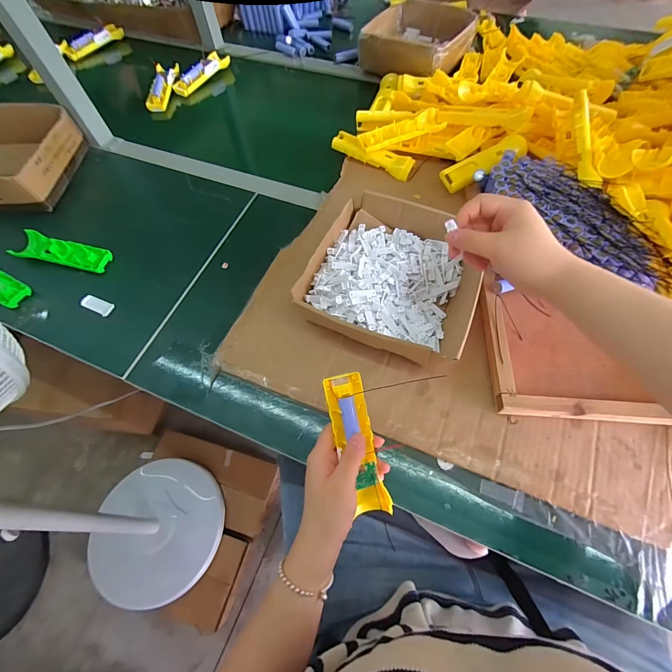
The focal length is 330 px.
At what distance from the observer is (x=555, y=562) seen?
0.37m

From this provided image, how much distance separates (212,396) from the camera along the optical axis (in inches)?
18.05

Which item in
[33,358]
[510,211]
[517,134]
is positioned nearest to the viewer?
[510,211]

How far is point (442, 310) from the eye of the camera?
1.582ft

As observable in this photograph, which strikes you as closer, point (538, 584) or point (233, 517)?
point (538, 584)

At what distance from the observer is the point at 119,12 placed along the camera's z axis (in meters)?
0.89

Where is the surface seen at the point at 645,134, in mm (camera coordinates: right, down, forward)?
(491, -320, 529)

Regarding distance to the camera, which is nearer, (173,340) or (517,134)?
(173,340)

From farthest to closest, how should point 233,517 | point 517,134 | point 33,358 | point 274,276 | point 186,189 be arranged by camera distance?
point 233,517
point 33,358
point 186,189
point 517,134
point 274,276

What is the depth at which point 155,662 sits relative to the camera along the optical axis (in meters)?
0.87

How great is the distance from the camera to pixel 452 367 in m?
0.45

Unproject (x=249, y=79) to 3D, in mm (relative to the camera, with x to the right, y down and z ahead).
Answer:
(-241, -716, 933)

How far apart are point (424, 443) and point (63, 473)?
4.020 feet

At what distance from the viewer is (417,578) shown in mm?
455

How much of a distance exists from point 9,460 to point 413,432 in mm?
1647

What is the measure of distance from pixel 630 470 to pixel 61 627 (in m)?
1.31

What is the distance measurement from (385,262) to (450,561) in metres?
0.45

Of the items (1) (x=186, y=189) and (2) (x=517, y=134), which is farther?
(1) (x=186, y=189)

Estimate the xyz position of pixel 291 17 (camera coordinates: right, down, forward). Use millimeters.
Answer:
(-118, -846, 886)

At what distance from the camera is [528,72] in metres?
0.71

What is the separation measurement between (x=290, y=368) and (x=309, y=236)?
236mm

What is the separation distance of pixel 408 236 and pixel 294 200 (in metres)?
0.23

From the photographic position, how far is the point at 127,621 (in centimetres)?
87.2
